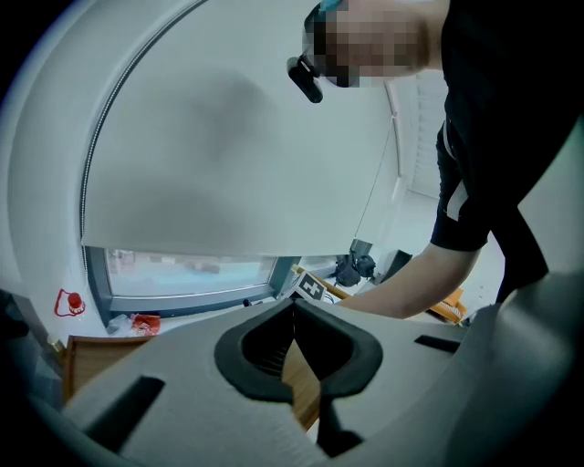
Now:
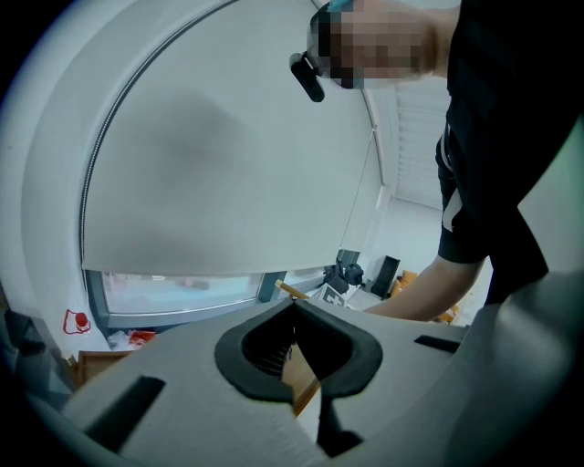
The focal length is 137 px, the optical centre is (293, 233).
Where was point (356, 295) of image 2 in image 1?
[365, 287]
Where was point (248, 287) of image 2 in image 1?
[259, 273]
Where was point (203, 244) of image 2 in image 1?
[217, 222]
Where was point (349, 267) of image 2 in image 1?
[361, 259]
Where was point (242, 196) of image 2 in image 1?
[260, 171]
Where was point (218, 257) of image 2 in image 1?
[232, 237]
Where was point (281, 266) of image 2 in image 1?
[295, 251]
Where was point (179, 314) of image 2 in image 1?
[187, 298]
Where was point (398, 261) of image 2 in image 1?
[410, 256]
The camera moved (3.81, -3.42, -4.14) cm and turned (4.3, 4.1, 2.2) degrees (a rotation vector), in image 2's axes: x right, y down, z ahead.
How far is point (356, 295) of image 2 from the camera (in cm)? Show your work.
Same point in image 1: (365, 287)
Lens distortion: too large to triangulate
Estimated depth ≈ 269.4 cm
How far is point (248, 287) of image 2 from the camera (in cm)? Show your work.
Same point in image 1: (259, 273)
Lens distortion: small
Corrected for the turn = (259, 273) rotated by (-4.3, -4.1, -2.2) degrees = (249, 287)
Disparity in x = 249 - 248 = 1 px, too small to triangulate
Estimated depth ≈ 95.0 cm
